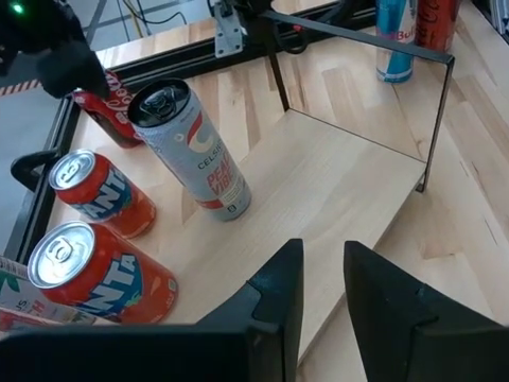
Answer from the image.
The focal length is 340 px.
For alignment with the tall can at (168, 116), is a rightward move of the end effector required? No.
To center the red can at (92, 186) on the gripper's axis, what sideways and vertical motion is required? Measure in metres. To center the red can at (92, 186) on the tool axis, the gripper moves 0.226 metres to the left and 0.062 metres down.
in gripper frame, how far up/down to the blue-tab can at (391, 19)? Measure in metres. You'd move 0.115 metres up.
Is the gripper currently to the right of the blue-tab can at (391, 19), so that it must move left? No.
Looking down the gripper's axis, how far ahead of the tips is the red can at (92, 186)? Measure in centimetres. That'd be 25.1 centimetres.
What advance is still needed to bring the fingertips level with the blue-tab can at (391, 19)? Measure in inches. The blue-tab can at (391, 19): 15.0 inches.
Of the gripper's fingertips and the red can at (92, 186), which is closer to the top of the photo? The red can at (92, 186) is nearer the top of the photo than the gripper's fingertips.
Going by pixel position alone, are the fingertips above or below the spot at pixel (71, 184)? The fingertips appear below the spot at pixel (71, 184) in the image.
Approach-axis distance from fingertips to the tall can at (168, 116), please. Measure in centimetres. About 17.6 centimetres, forward only.
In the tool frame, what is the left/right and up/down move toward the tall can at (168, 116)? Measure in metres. Move 0.108 metres to the left and 0.021 metres up.
